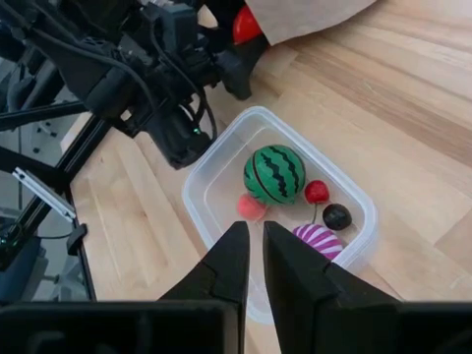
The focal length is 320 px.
- How much space is there between your fingertips and the striped green toy watermelon @ <273, 174>? (in cm) Round it.
- 19 cm
